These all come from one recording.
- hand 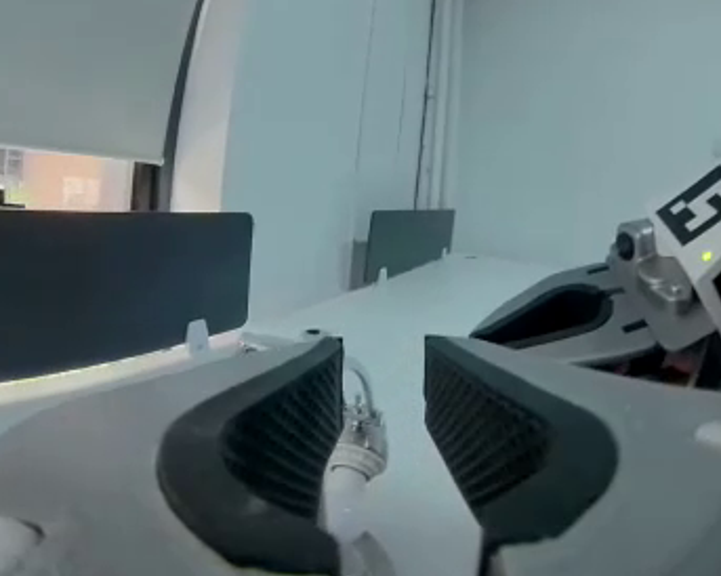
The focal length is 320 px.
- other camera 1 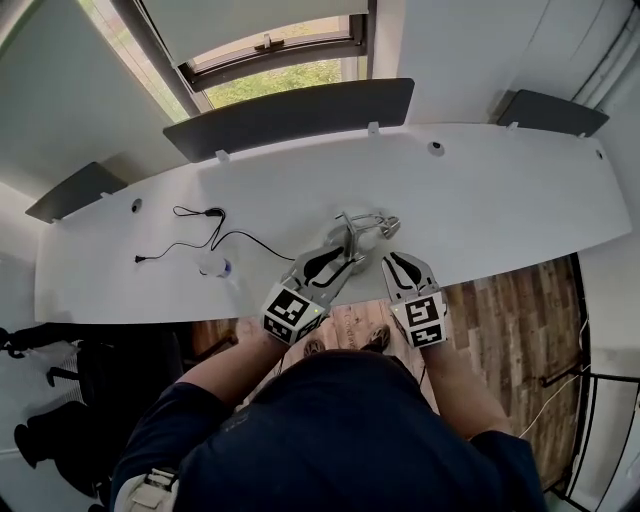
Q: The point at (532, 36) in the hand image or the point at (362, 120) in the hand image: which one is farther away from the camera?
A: point at (532, 36) in the hand image
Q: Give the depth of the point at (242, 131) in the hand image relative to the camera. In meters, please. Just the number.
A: 0.601
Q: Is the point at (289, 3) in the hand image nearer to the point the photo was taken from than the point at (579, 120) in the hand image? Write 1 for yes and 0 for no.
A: 1
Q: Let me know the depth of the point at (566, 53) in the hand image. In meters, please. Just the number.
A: 1.141
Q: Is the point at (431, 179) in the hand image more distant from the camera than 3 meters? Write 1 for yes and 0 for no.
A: 0
